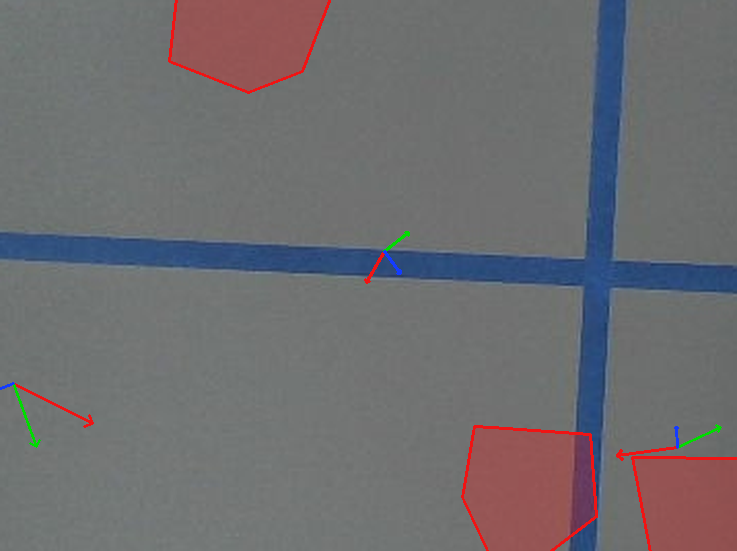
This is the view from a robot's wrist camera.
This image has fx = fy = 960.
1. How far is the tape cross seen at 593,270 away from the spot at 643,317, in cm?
approx. 2.5cm
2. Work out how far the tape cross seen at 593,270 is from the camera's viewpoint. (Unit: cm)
approx. 34.8cm
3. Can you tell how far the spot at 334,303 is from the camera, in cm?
approx. 35.8cm
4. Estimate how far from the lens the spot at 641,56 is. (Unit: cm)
approx. 34.8cm
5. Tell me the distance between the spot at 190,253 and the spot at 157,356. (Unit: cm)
approx. 4.0cm
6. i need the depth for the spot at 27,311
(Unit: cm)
approx. 37.0cm
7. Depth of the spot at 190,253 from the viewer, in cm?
approx. 36.4cm
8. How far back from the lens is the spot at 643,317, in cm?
approx. 34.5cm
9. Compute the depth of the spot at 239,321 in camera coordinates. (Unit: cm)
approx. 36.1cm
